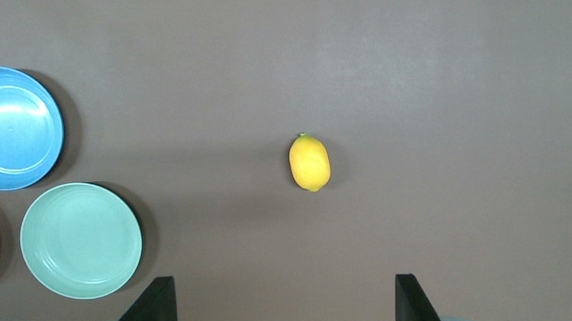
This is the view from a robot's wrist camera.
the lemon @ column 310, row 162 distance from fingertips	40.2 centimetres
